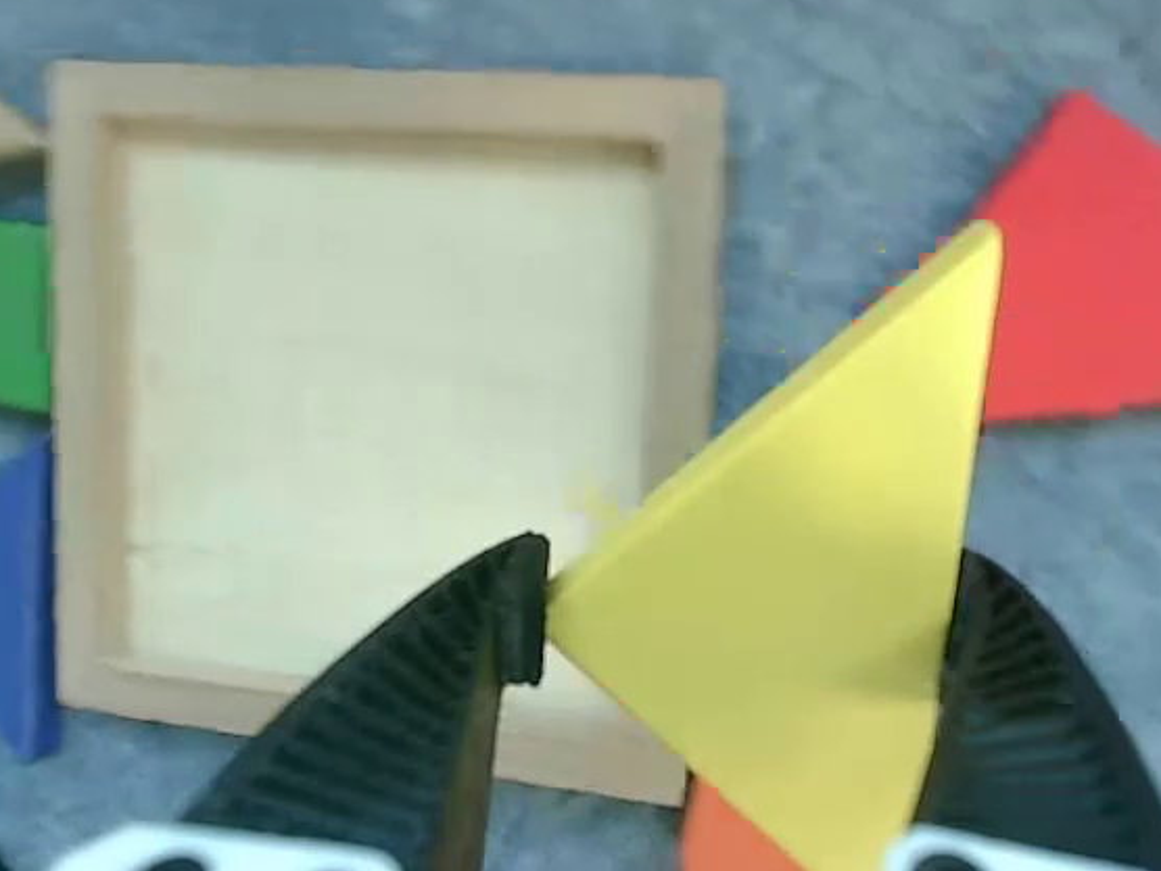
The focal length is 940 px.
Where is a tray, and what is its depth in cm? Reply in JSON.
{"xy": [692, 303], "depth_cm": 15.5}
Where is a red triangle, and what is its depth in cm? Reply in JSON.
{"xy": [1141, 303], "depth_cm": 14.4}
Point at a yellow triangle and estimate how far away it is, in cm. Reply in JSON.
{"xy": [807, 617], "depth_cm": 10.9}
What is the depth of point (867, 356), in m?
0.098
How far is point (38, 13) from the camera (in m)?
0.179
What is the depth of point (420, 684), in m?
0.093
